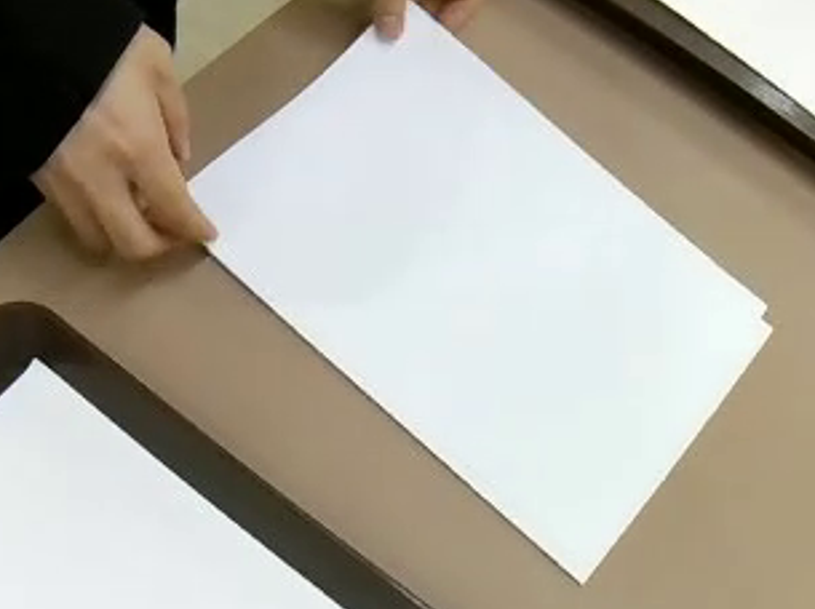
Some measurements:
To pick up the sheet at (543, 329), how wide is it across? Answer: About 0.296m.
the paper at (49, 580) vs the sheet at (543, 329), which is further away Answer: The sheet.
